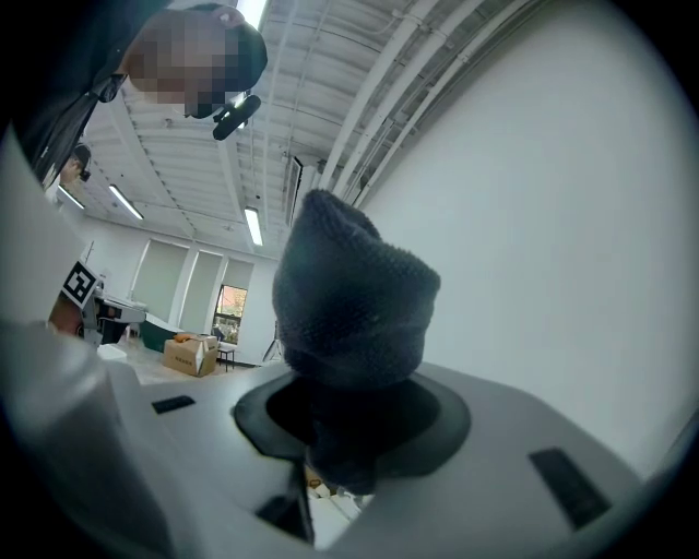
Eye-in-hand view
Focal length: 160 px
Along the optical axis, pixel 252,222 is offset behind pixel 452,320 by 1.64 metres.
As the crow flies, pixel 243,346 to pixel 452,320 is 4.18 metres.
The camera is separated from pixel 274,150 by 1.40 metres.
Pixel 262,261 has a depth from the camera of 3.87 metres.
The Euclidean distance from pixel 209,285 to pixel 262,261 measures 1.46 metres.
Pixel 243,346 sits 3.17 metres from the camera.
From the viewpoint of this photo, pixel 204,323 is 2.94 metres away.
